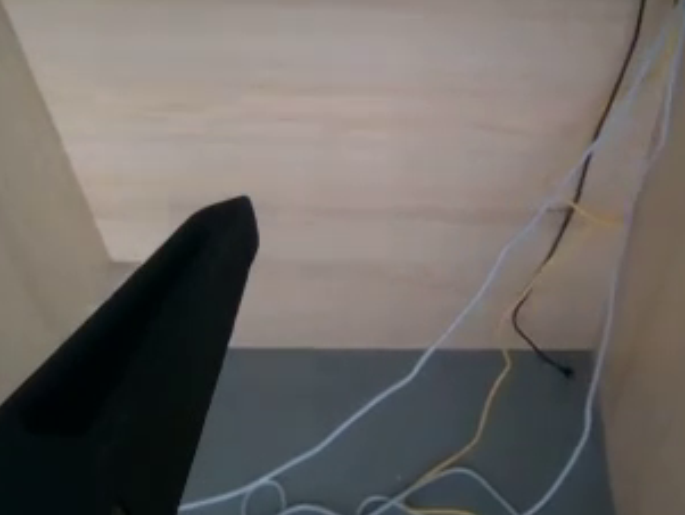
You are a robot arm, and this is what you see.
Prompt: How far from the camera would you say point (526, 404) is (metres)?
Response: approximately 1.144 m

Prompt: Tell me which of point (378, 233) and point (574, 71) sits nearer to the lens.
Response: point (574, 71)

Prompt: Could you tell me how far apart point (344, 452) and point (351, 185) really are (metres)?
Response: approximately 0.398 m

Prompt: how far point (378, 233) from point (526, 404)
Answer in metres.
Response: approximately 0.352 m

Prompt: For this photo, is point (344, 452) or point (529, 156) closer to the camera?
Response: point (529, 156)

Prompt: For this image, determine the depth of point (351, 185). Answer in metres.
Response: approximately 1.013 m

